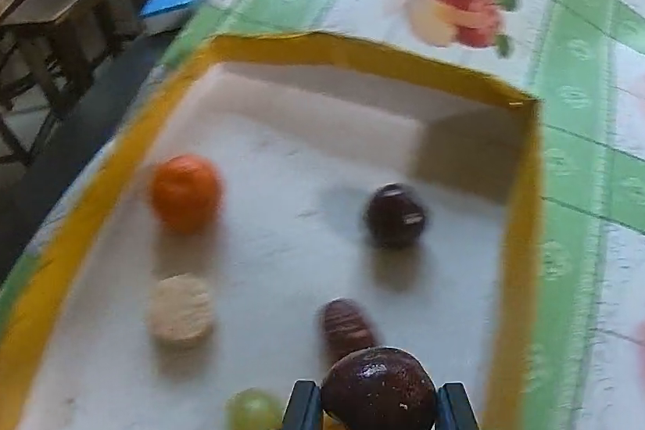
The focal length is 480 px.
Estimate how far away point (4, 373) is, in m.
0.15
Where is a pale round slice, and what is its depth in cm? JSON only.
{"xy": [180, 307], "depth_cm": 19.2}
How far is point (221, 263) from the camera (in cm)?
21.6
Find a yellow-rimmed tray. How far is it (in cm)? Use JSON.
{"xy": [528, 209], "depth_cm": 20.1}
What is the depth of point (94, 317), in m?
0.20
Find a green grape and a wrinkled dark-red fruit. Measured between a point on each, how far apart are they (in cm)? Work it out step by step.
Green grape: at (252, 412), depth ≈ 17.2 cm
Wrinkled dark-red fruit: at (346, 323), depth ≈ 19.2 cm
Offset in the image plane ≈ 4.7 cm
Depth offset = 19.2 - 17.2 = 2.0 cm
Straight-line distance = √(offset in the image plane² + depth offset²) = √(4.7² + 2.0²) = 5.1 cm
